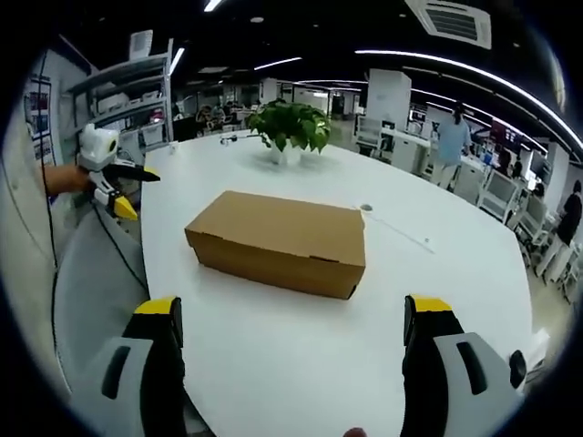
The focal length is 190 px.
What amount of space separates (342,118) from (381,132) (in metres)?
2.960

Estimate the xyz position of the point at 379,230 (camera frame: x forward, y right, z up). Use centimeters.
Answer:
(46.6, 22.7, -4.1)

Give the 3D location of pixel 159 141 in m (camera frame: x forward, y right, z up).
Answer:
(1.810, -1.615, 0.899)

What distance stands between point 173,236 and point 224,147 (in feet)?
3.079

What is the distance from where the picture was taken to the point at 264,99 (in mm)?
5746

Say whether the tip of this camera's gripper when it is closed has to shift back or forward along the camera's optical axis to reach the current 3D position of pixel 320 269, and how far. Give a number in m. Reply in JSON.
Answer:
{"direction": "forward", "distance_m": 0.137}

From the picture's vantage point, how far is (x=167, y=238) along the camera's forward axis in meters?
0.403

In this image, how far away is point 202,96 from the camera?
4.998m

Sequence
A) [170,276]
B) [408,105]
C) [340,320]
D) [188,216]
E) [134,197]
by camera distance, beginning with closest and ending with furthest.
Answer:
[340,320] < [170,276] < [188,216] < [134,197] < [408,105]

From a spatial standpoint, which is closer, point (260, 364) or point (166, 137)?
point (260, 364)

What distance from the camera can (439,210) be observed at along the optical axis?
1.871 feet

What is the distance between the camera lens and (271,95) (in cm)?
571.4

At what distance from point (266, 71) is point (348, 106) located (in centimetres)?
305.9

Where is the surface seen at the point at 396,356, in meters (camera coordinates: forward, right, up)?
(0.199, 0.158, -0.214)

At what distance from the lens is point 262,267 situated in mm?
295

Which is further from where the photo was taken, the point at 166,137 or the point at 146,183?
the point at 166,137

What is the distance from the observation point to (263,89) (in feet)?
18.235

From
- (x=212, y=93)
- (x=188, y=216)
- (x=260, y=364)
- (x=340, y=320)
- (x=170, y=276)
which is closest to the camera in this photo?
(x=260, y=364)

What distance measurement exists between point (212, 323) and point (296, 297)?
146mm

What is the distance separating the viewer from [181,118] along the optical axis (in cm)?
228.4

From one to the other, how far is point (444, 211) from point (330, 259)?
620 millimetres

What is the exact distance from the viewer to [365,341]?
229 mm

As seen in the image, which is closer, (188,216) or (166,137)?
(188,216)

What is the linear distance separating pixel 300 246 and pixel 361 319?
0.160m

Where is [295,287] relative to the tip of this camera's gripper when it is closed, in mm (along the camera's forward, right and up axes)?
(177, -6, -65)

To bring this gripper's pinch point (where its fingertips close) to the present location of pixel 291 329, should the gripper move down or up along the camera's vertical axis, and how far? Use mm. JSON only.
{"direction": "down", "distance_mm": 116}

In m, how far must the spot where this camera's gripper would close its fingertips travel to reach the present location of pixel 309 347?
0.168
